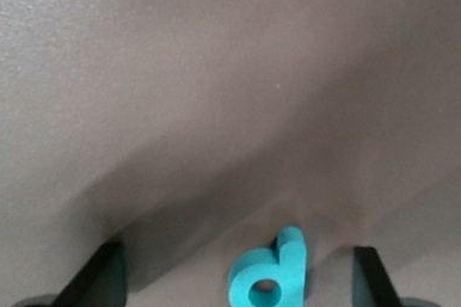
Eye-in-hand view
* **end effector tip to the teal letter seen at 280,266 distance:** 2.4 cm
